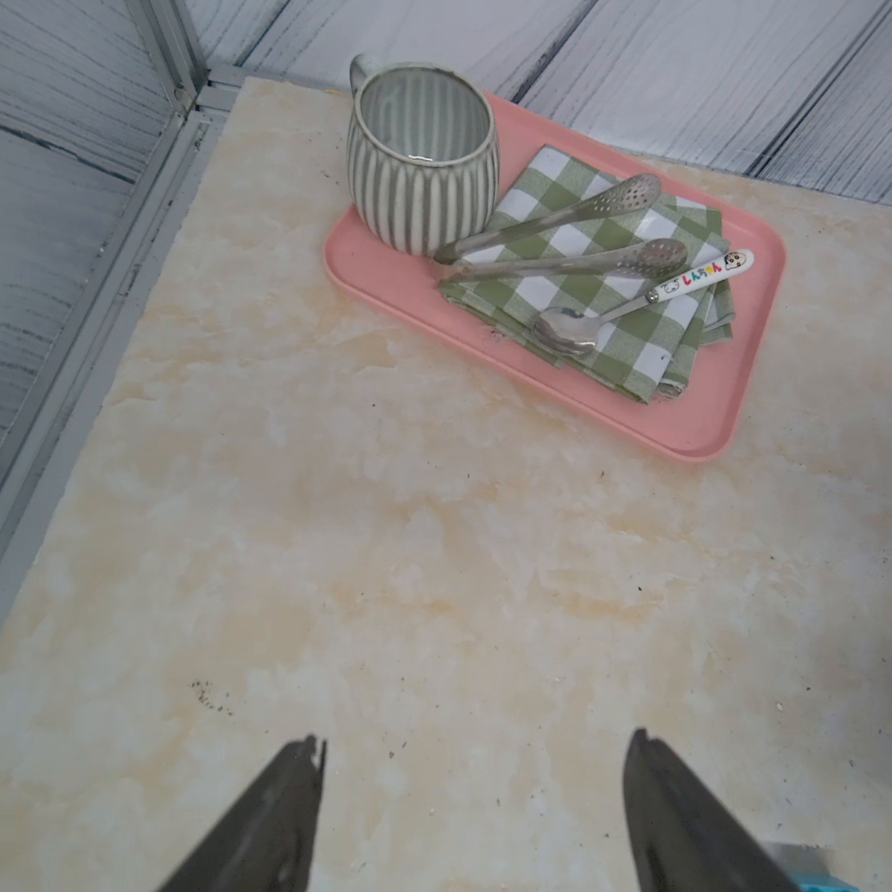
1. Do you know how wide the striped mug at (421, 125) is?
Roughly 9.6 cm.
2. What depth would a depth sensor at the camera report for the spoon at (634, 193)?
Roughly 36.7 cm from the viewpoint.
